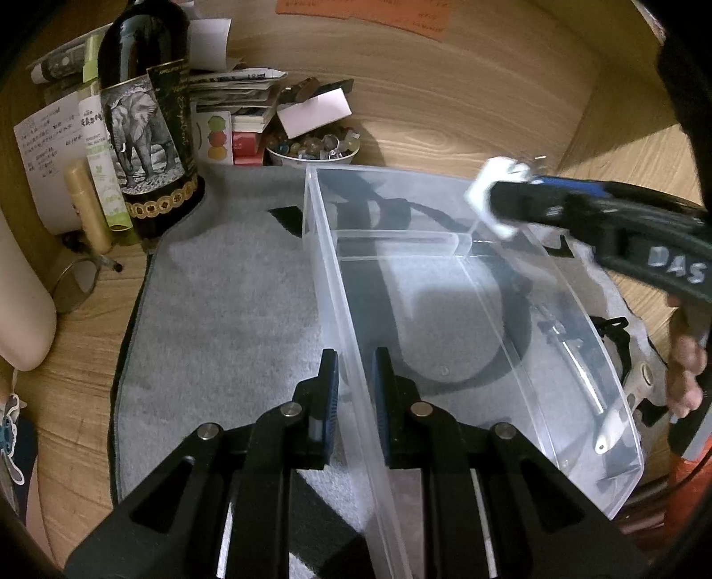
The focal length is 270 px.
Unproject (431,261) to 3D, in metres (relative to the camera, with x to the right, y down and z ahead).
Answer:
(0.066, -0.023, 0.232)

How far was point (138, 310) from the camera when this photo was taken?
0.15 metres

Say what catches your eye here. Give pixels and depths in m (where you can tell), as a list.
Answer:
- grey mat (222, 303): 0.171 m
- dark wine bottle (147, 133): 0.114 m
- clear plastic bin (556, 285)

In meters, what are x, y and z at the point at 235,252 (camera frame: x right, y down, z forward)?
(-0.093, -0.028, 0.197)

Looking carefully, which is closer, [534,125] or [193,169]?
[193,169]

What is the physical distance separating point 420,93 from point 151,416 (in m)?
0.43

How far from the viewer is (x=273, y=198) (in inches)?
9.28

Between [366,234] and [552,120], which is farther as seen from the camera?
[552,120]

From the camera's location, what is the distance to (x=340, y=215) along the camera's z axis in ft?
0.64

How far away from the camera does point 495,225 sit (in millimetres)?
119

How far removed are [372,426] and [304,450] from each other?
2.1 centimetres

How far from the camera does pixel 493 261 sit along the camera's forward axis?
216 mm

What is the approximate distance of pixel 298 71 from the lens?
0.804ft

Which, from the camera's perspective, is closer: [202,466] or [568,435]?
[202,466]

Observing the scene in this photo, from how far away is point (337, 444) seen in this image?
13.0 cm

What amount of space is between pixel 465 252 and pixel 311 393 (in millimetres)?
208

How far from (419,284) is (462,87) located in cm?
29.5

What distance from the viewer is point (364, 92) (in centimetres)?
28.0
